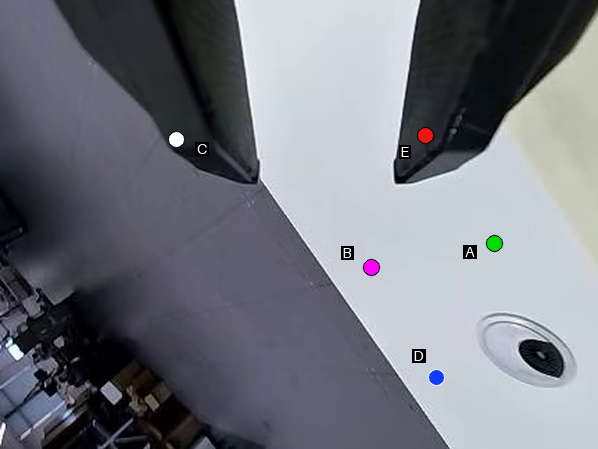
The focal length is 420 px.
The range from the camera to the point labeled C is 7.2 centimetres.
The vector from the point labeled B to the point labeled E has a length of 26.3 centimetres.
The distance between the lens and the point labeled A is 24.4 centimetres.
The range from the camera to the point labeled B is 33.4 centimetres.
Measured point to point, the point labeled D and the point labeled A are 16.2 centimetres apart.
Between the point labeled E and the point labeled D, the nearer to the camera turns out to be the point labeled E.
